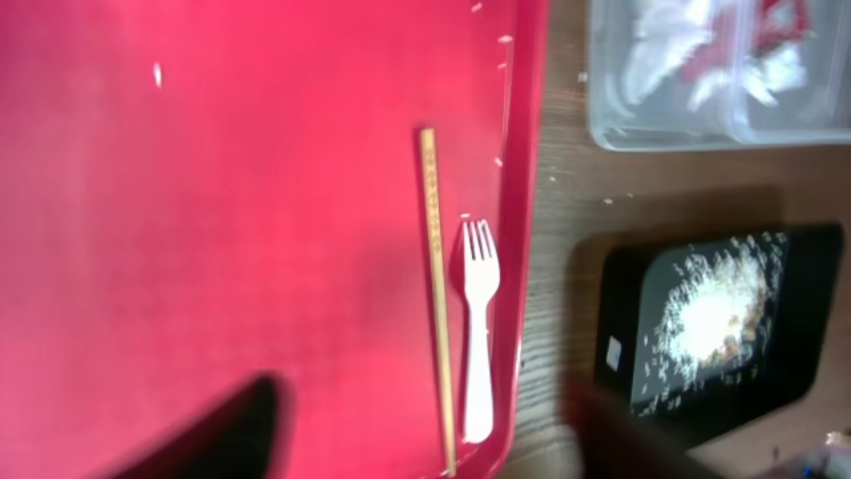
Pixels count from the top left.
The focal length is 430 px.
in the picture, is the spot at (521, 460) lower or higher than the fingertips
Lower.
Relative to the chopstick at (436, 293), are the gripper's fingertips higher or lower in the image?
Lower.
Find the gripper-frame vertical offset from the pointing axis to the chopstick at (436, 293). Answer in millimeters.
73 mm down.
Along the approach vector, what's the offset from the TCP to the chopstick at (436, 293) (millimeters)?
Around 153 mm.
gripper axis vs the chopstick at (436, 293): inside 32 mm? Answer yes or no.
No.
